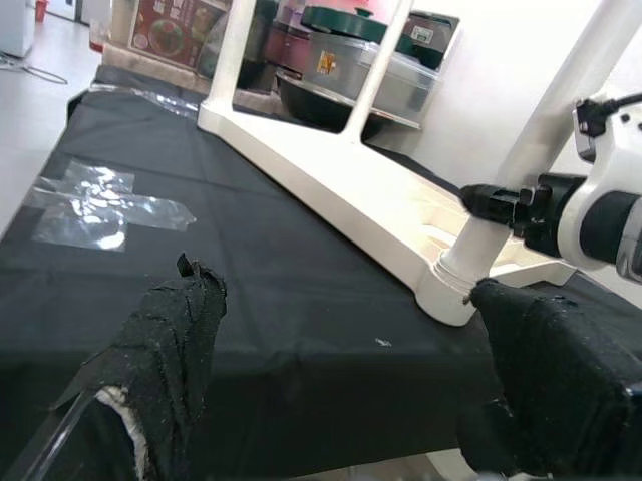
1. From where the camera is, is the point at column 142, row 330 the more distant one compared to the point at column 436, row 320? (yes/no)
No
2. is the point at column 183, row 176 closer than 1000 mm to the camera
(yes/no)
Yes
3. What depth would a depth sensor at the camera report for the point at column 252, row 264?
Close to 342 mm.
4. Estimate the real-world distance between the point at column 436, row 320 and the point at column 183, row 176.
approx 309 mm
5. Please identify which of the point at column 537, row 353 and the point at column 122, row 69 is nearest the camera.
Looks like the point at column 537, row 353.
6. Give me the depth of the point at column 174, row 466.
I'd estimate 71 mm.
